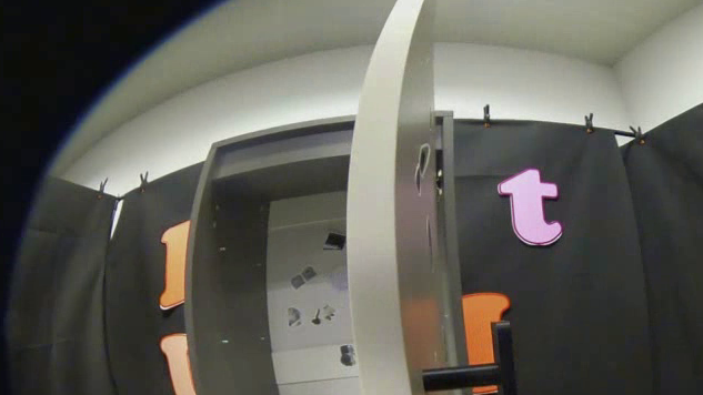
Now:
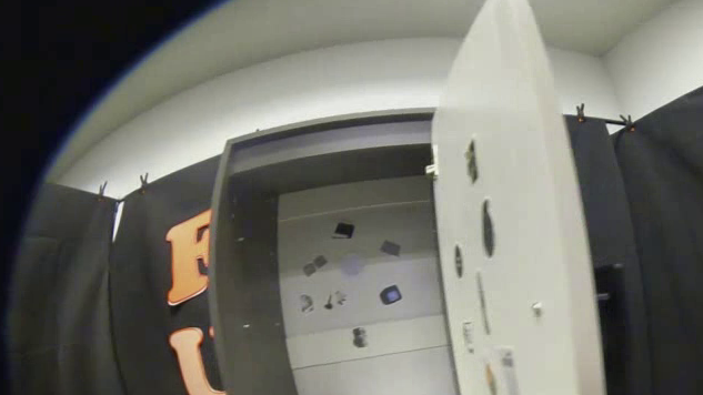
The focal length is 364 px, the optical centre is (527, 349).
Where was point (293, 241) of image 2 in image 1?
[283, 251]
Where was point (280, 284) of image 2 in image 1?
[267, 296]
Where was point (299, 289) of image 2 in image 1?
[286, 301]
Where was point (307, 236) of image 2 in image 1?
[296, 247]
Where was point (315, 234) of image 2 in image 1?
[306, 245]
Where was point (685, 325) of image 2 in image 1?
[691, 348]
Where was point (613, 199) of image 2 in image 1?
[620, 214]
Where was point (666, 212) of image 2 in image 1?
[675, 229]
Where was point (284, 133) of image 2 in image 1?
[271, 138]
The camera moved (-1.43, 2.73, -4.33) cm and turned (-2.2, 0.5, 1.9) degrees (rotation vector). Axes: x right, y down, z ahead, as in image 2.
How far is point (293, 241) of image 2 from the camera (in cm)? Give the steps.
Same point in image 1: (283, 251)
Lens distortion: too large to triangulate
Estimated depth ≈ 63.7 cm
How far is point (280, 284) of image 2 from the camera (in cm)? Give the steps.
Same point in image 1: (267, 296)
Lens distortion: too large to triangulate
Estimated depth ≈ 63.2 cm
